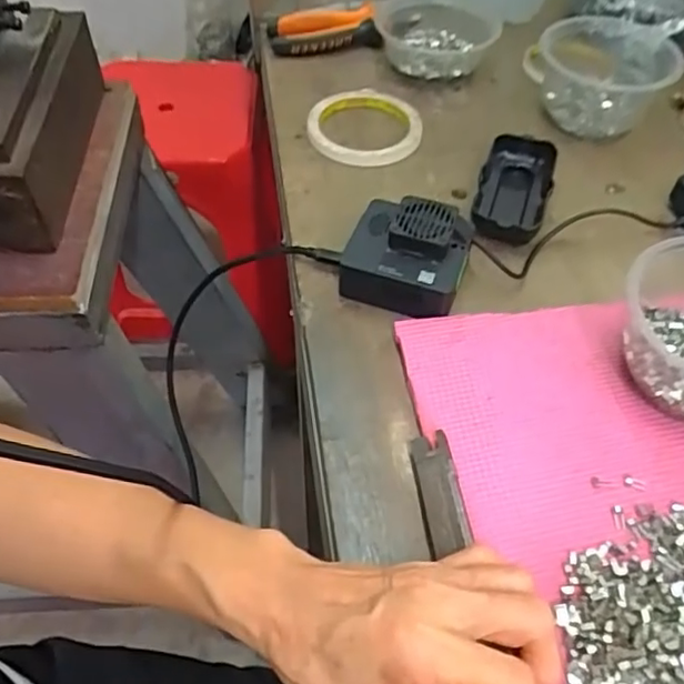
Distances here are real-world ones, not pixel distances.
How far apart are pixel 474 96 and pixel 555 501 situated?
40.5 cm

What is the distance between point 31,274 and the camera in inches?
20.10

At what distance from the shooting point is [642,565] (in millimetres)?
327

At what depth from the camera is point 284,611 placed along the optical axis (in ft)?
0.947

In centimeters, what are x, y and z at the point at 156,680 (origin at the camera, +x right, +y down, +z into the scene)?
(-14.1, 25.6, 49.6)

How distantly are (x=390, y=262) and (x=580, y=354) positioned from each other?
134mm

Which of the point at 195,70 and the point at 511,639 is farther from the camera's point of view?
the point at 195,70

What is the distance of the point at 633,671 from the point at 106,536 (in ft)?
0.825

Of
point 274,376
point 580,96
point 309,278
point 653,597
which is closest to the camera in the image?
point 653,597

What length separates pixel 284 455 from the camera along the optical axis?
3.672 feet

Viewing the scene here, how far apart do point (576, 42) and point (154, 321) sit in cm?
79.4

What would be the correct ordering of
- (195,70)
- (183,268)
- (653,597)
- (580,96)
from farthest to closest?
1. (195,70)
2. (183,268)
3. (580,96)
4. (653,597)

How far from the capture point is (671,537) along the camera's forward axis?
33.7 cm

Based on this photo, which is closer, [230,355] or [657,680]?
[657,680]

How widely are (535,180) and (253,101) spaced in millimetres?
656

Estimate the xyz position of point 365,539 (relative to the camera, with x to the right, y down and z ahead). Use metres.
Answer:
(0.013, 0.105, 0.349)

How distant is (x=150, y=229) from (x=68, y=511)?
528mm

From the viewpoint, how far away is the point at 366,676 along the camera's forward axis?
0.870ft

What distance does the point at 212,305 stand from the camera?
0.944 metres

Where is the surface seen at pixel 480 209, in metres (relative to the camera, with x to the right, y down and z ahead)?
(0.103, -0.098, 0.487)

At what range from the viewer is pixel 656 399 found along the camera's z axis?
38.5 centimetres

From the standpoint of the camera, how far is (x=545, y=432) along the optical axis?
1.240ft

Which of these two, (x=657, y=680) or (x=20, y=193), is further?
(x=20, y=193)
